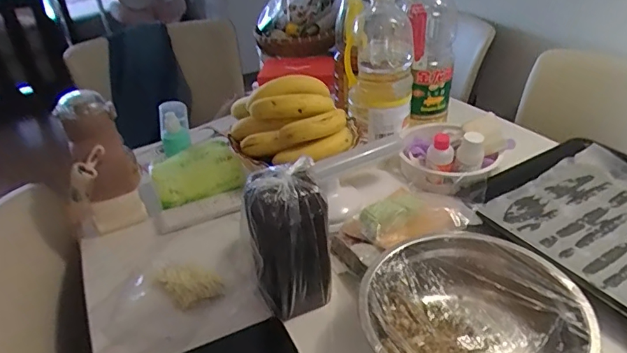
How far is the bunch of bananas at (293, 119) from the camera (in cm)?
66.2
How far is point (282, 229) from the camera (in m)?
0.48
